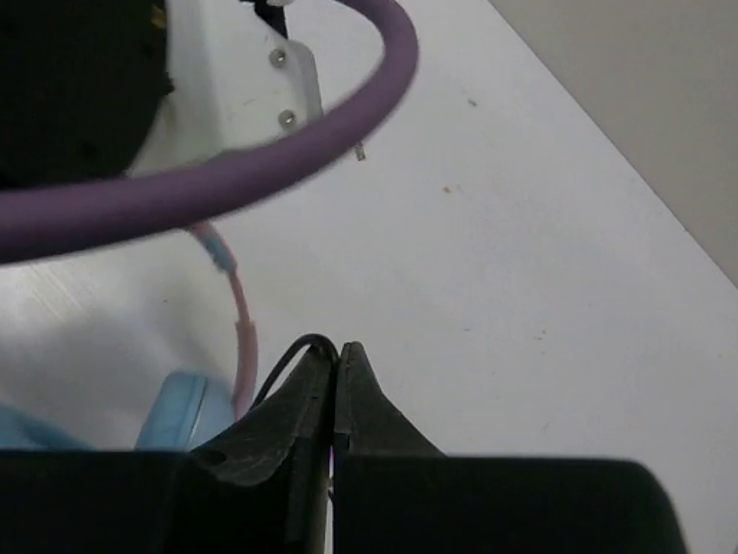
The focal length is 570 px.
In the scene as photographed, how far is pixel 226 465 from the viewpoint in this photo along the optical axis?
0.226ft

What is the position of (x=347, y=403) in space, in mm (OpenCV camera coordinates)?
(-4, 22, 98)

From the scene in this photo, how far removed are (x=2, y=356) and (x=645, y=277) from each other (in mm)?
631

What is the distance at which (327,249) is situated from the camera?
0.502m

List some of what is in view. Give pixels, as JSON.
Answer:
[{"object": "thin black cable", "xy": [282, 360]}]

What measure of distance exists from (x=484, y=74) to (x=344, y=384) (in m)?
0.627

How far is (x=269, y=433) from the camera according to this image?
0.276 ft

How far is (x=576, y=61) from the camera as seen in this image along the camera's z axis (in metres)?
0.681

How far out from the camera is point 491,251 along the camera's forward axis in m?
0.574

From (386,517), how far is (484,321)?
1.711 ft

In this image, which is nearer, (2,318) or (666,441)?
(2,318)

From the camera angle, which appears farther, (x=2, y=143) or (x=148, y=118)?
(x=148, y=118)

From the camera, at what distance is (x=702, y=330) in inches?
25.79

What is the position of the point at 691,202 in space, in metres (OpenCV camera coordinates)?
(0.390, -0.091, 0.686)

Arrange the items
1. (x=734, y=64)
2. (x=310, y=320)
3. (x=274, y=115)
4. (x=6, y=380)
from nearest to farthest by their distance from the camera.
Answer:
1. (x=274, y=115)
2. (x=6, y=380)
3. (x=310, y=320)
4. (x=734, y=64)

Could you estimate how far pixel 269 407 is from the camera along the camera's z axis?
9.5cm

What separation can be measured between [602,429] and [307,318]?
12.24 inches

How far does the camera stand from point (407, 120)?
59.2 centimetres
